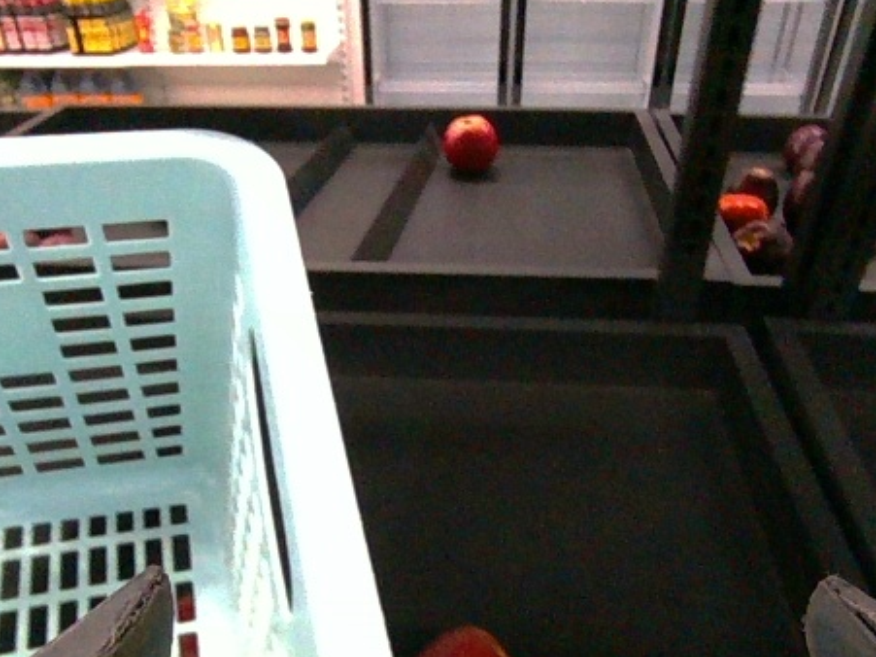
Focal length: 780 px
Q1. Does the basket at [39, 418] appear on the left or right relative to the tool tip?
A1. Left, I think.

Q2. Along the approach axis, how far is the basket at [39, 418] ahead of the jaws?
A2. Looks like 24.4 cm.

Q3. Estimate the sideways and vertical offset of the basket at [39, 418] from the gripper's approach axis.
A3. It's 19.3 cm to the left and 11.1 cm down in the gripper's frame.

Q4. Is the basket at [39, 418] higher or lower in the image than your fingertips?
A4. The basket at [39, 418] is higher in the image.

